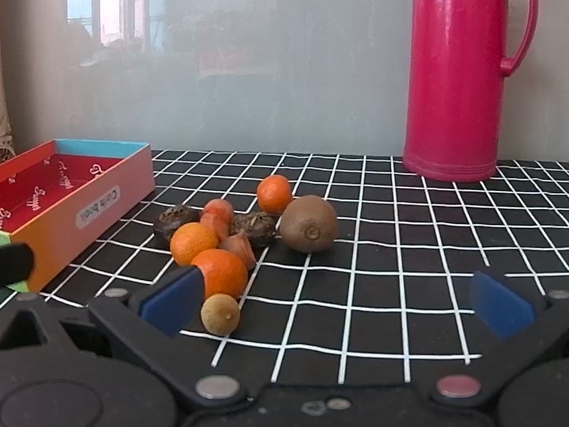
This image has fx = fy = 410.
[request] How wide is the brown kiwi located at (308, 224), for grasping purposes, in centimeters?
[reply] 5.0 cm
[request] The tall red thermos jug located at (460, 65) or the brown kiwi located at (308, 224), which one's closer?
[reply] The brown kiwi
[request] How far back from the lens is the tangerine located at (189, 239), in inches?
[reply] 12.3 in
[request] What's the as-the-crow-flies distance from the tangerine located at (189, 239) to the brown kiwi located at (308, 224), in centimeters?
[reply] 10.0 cm
